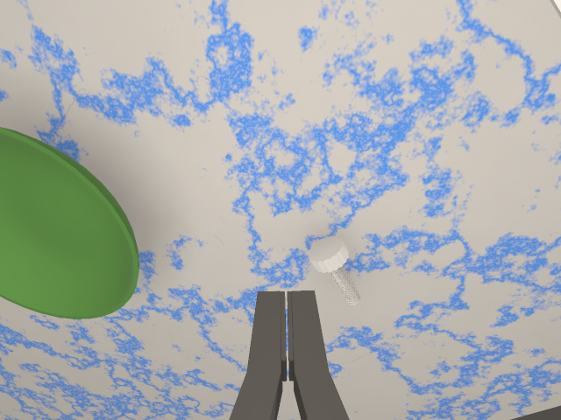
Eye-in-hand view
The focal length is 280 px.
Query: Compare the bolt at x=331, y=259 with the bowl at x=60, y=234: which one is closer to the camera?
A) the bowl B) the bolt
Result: B)
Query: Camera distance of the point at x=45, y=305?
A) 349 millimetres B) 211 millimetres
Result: B)
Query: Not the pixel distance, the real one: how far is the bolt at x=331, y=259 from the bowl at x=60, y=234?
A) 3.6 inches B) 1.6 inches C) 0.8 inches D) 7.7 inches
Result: D)
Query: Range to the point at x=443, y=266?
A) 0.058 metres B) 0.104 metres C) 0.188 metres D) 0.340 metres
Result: C)
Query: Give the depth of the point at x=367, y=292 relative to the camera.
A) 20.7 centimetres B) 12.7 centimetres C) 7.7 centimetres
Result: A)
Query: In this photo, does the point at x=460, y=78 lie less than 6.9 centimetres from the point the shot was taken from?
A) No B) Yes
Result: A)
